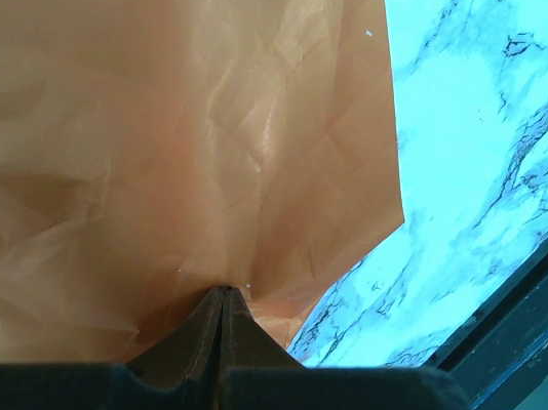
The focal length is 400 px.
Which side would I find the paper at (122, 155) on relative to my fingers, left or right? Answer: left
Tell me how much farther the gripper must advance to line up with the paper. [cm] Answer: 1.8
